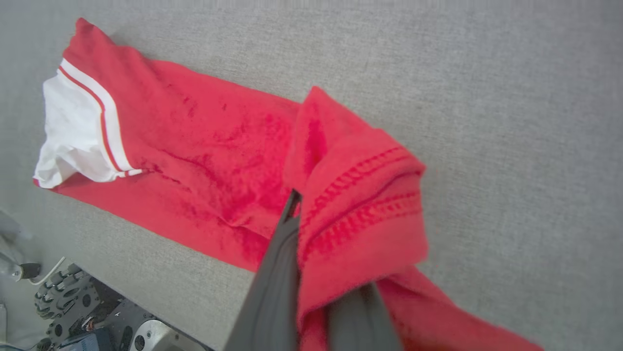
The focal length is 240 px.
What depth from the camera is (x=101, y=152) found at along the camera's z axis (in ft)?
0.679

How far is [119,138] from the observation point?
20.4 centimetres

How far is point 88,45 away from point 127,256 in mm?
214

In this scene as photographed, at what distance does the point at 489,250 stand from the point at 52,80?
41.2 cm

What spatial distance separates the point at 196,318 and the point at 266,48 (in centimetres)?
24.3

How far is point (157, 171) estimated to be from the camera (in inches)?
8.01

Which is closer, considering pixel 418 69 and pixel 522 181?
pixel 522 181

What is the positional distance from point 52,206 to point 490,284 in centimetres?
42.7

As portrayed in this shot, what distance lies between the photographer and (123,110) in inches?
8.26

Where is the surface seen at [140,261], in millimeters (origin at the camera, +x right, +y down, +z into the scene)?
(-158, 84, 218)

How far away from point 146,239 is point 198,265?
62 millimetres

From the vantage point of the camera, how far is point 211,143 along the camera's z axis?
196 millimetres

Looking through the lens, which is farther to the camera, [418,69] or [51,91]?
[51,91]

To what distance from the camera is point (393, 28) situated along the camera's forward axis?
0.617ft

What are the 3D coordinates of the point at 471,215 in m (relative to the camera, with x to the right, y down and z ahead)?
(0.108, 0.029, 0.155)

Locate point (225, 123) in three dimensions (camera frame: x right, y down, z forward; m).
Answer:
(-0.069, -0.040, 0.195)

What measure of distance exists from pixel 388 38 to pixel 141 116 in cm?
22.2

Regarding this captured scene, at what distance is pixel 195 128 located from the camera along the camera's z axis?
20.1cm

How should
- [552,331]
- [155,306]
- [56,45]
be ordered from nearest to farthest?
[552,331], [155,306], [56,45]

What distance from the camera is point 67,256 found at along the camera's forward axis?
0.249 metres

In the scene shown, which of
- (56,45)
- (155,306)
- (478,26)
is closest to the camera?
(478,26)

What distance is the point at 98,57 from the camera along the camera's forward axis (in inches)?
8.82
